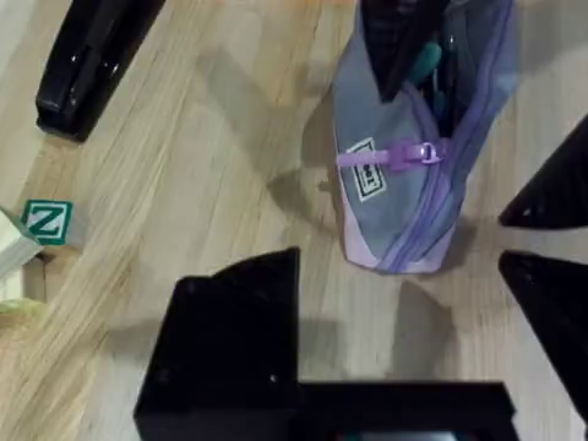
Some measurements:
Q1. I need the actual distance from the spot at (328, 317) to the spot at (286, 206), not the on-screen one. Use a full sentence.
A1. As the crow flies, the spot at (328, 317) to the spot at (286, 206) is 8.8 centimeters.

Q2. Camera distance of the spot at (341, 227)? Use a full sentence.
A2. Along the camera's viewing axis, the spot at (341, 227) is 33.5 centimeters out.

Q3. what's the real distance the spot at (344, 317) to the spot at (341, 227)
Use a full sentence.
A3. The segment joining the spot at (344, 317) and the spot at (341, 227) has a length of 6.7 centimeters.

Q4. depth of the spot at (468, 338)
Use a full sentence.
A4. From the lens, the spot at (468, 338) is about 31.6 centimeters away.

